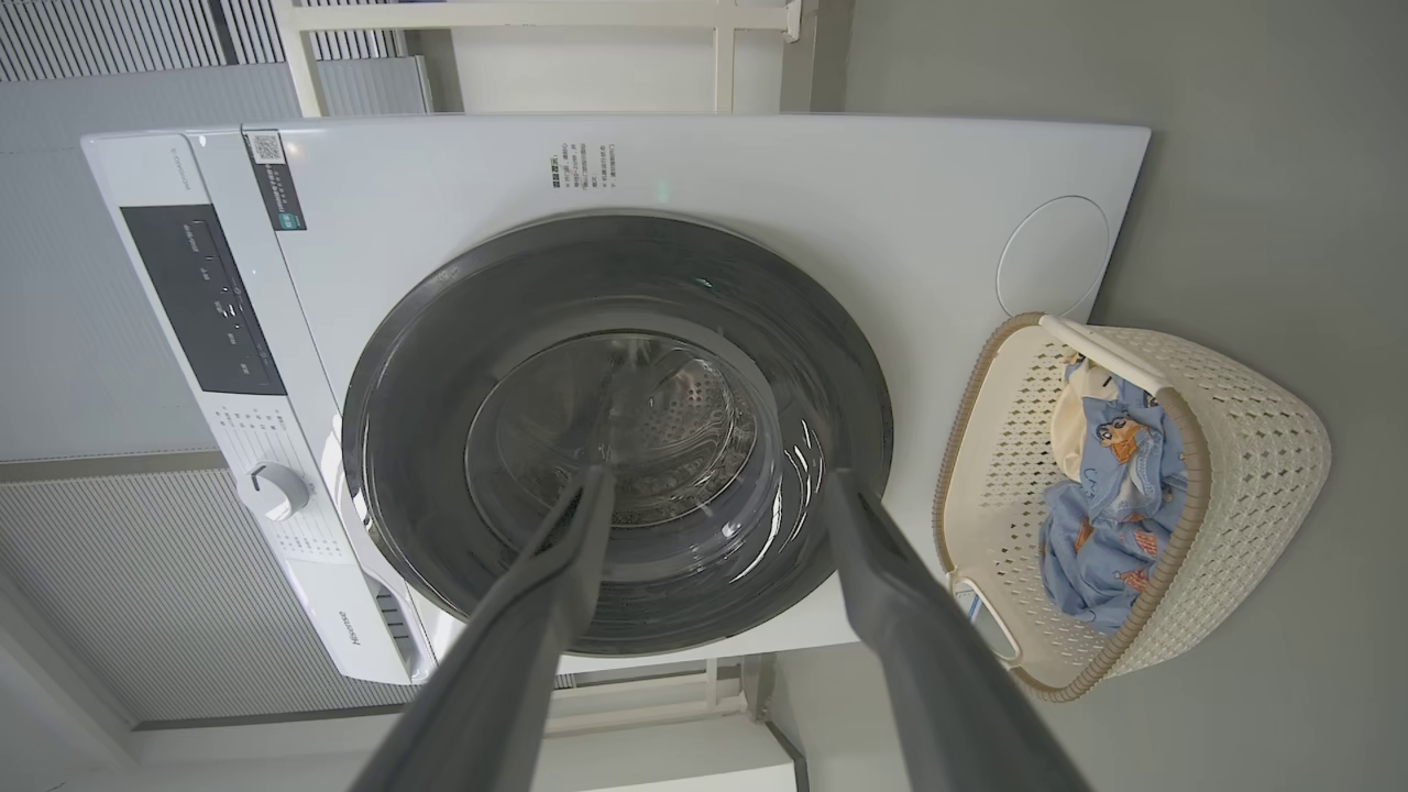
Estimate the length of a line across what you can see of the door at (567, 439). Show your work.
True size: about 44.5 cm
Endpoints: (352, 461), (890, 408)
Size in the image = sqrt((890 - 352)^2 + (461 - 408)^2) = 541 px
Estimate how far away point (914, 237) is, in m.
0.442
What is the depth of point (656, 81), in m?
1.147
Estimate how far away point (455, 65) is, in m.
1.093
